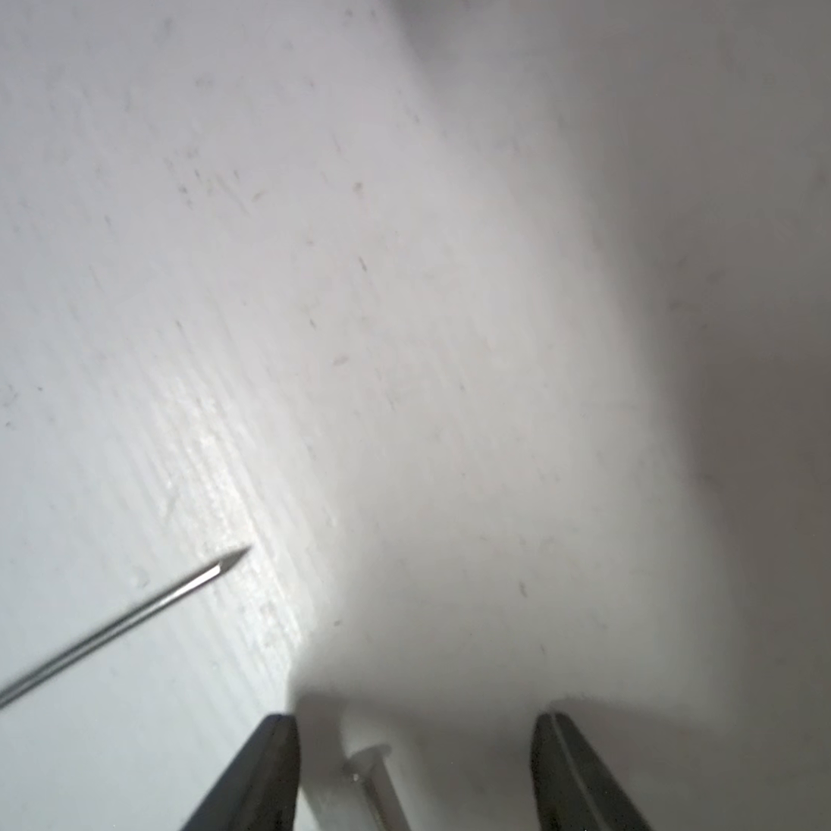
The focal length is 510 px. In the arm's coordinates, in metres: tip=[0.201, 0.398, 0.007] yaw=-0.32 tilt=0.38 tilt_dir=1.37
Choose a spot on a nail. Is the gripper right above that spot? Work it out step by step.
Nail: pixel (386, 811)
Where the gripper would land: (415, 740)
Offset right in the picture: about -0.005 m
Offset up in the picture: about -0.010 m
Picture right, in the arm's axes = (cos(yaw), sin(yaw)) = (cos(-0.32), sin(-0.32)) = (0.949, -0.315)
Picture up, in the arm's axes = (-sin(yaw), cos(yaw)) = (0.315, 0.949)
Move = offset right * picture right + offset up * picture up = -0.005 * (0.949, -0.315) + (-0.010) * (0.315, 0.949) = (-0.008, -0.008) m
Target = tip + move = (0.201, 0.398) + (-0.008, -0.008) = (0.193, 0.390) m
Distance to move = sqrt((-0.008)^2 + (-0.008)^2) = 0.011 m
Lined up (within 0.02 m)? 0.011 < 0.02, so yes
